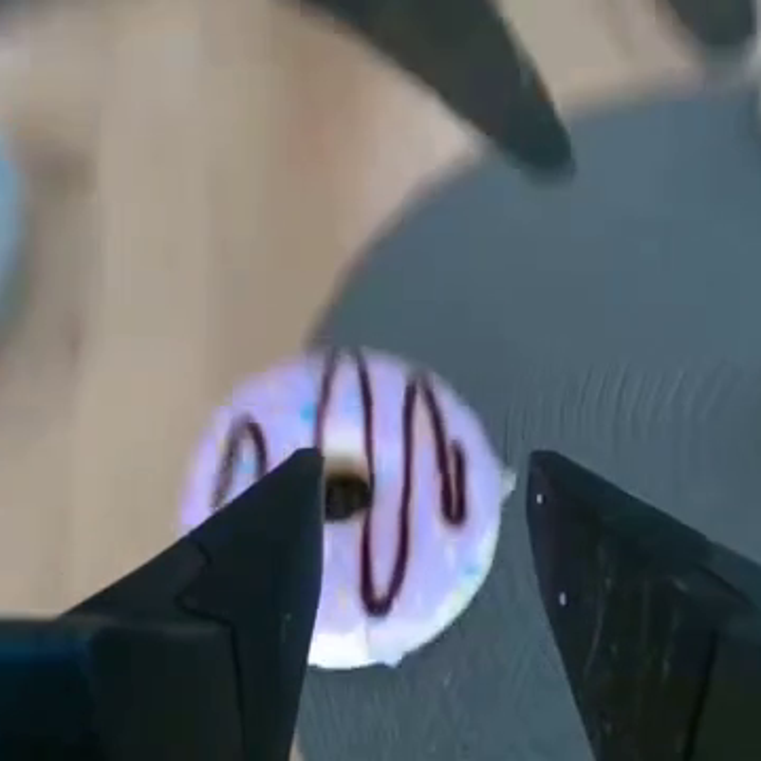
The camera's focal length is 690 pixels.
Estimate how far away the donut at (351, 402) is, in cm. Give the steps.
True span ≈ 8.2 cm
Opposite edges: (245, 383), (462, 611)
Span in the image = sqrt((462 - 245)^2 + (611 - 383)^2) = 315 px
Depth = focal length * true span / span in the image = 690 * 8.2 / 315 = 18.0 cm
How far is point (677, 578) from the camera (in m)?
0.067
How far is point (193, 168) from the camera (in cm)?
28.0
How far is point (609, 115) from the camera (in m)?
0.274
